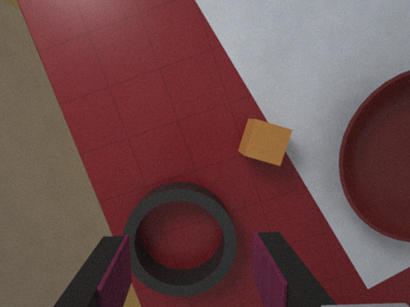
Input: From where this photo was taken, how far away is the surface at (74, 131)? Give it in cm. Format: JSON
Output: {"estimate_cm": 22.7}
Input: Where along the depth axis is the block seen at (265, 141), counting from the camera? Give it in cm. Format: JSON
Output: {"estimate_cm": 20.4}
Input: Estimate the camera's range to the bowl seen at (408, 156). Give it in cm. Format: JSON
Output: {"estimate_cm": 23.6}
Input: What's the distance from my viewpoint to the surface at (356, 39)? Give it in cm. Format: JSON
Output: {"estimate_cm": 22.5}
